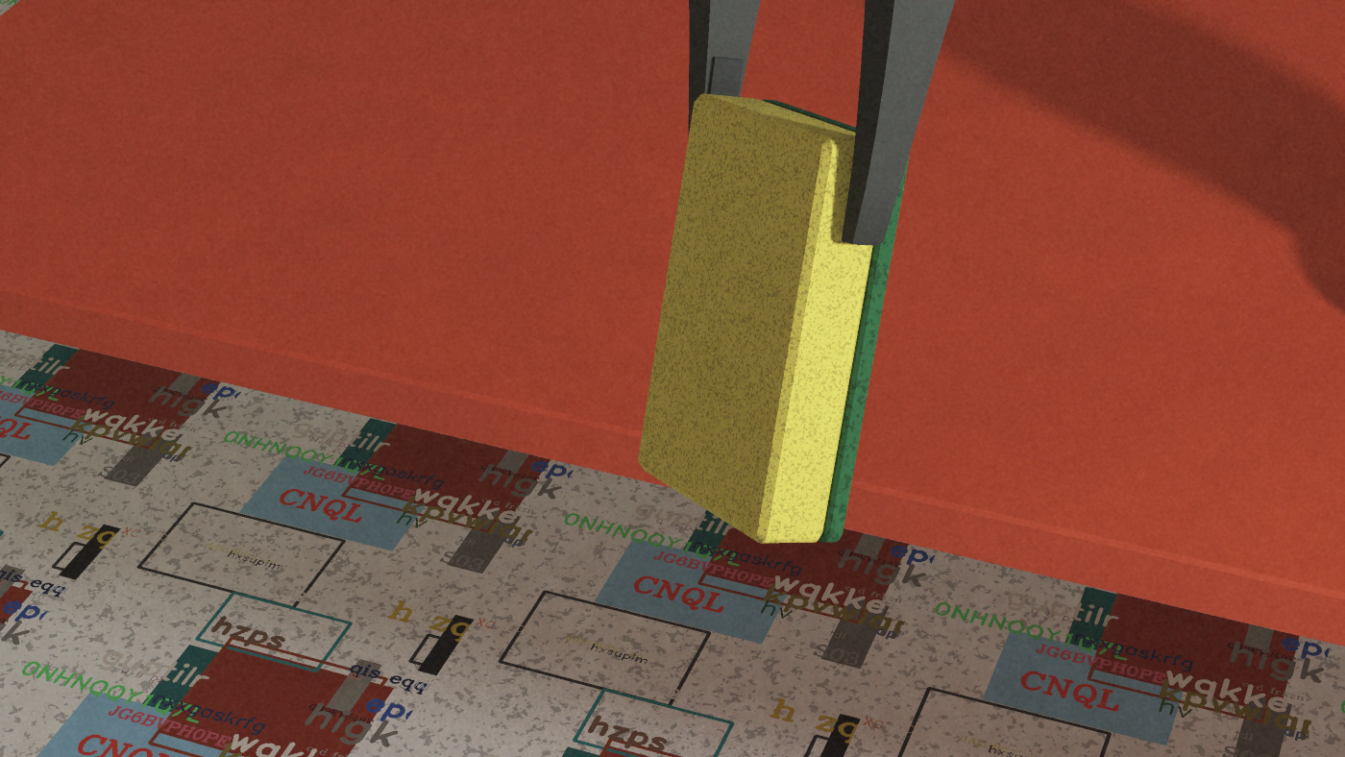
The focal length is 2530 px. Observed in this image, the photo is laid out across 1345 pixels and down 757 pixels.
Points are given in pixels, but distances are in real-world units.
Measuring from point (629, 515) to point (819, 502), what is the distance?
4.847 ft

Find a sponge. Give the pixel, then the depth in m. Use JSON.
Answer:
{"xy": [765, 323], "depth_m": 0.688}

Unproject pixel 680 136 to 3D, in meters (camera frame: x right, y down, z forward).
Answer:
(0.004, -0.124, 1.298)

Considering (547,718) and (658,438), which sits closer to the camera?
(658,438)

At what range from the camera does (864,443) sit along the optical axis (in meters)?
1.09

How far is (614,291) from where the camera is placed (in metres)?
1.18

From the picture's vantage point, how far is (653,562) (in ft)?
6.94

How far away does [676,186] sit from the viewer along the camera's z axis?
4.127ft

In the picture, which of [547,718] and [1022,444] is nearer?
[1022,444]

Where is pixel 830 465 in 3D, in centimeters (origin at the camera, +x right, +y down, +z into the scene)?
(4.3, 2.4, 69.3)

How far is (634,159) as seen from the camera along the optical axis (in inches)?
50.36

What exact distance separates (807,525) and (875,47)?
0.436 ft

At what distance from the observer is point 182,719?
77.09 inches

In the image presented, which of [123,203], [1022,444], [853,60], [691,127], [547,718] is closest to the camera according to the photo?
[691,127]

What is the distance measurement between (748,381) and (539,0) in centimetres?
76.4

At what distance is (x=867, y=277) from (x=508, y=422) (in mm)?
451

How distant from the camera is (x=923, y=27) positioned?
0.65 metres

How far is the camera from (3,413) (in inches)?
89.83
